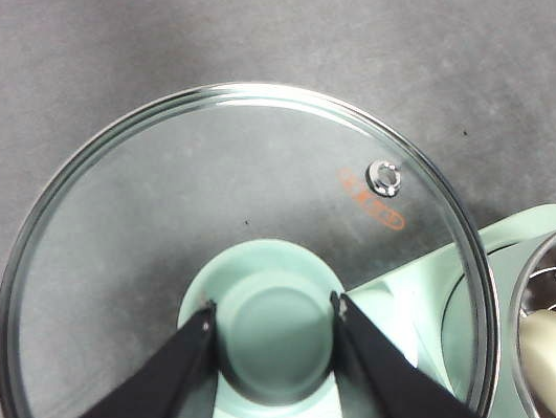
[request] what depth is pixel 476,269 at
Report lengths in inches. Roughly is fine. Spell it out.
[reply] Six inches
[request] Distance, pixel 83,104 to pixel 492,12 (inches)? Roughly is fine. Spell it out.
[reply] Sixteen inches
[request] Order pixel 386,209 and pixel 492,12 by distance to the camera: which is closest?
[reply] Pixel 386,209
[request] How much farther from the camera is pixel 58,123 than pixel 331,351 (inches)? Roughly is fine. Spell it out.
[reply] Twelve inches
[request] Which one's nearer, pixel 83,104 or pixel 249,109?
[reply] Pixel 249,109
